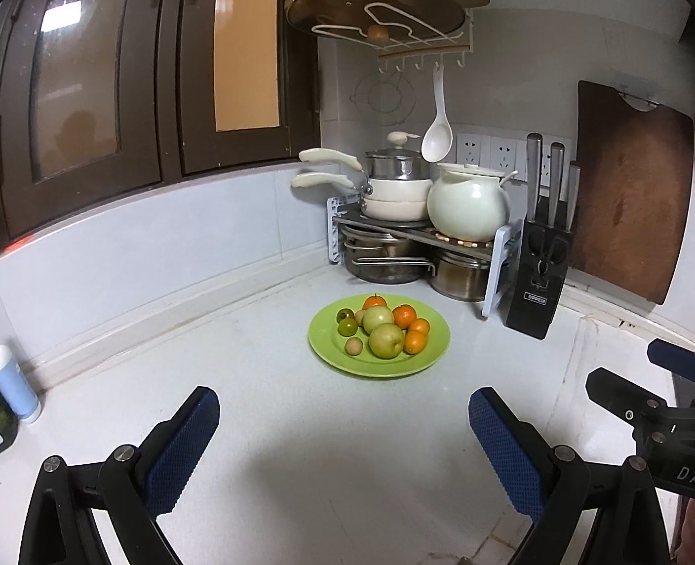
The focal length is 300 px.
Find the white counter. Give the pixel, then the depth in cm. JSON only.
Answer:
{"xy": [298, 462], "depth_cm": 27.8}

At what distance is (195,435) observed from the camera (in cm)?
8.1

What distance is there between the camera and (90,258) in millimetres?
373

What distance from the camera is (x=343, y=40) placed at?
56.9cm

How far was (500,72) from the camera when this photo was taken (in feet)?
1.581

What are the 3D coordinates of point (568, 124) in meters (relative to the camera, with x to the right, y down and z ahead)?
(0.442, -0.328, 0.429)

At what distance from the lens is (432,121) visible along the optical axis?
60.1 cm

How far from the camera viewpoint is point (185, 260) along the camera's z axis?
511 millimetres

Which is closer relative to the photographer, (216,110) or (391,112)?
(216,110)

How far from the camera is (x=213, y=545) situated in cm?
17.9

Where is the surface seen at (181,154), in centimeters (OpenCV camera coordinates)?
(-32.7, -25.9, 50.0)

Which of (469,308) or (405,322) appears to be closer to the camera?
(405,322)

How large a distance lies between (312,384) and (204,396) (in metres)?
0.312

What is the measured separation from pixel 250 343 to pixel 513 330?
1.510 feet

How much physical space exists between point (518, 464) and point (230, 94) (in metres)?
0.721

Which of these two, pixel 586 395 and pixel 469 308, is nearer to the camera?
pixel 586 395

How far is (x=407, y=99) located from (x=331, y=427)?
2.223 feet

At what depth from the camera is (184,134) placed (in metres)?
0.484
